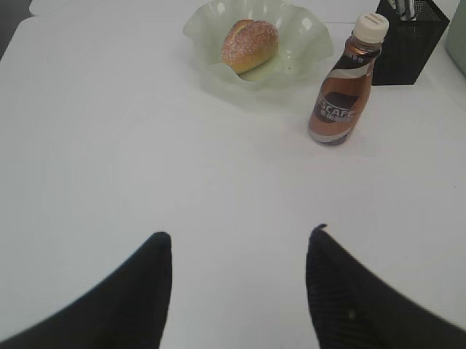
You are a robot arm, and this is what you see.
Suppose a fan blew on the pen holder at (410, 43) from the side that faces the centre of the picture. Which way would it get pushed, right or left?
right
Measured horizontally, which side edge of the photo is a longer distance from the pen holder at (410, 43): left or right?
left
